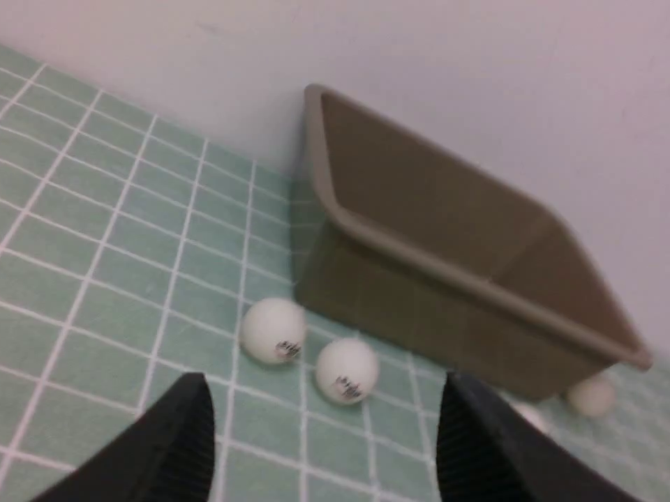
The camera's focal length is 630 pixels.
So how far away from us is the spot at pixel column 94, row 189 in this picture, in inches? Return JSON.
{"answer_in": 16.8}
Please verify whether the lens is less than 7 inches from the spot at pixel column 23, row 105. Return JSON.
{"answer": false}
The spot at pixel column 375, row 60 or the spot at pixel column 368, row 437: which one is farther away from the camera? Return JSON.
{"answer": "spot at pixel column 375, row 60"}
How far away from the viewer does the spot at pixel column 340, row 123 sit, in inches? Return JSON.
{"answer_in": 21.8}
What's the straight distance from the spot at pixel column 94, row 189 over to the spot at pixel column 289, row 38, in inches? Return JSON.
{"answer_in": 8.5}
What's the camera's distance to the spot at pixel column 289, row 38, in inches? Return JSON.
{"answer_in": 21.1}
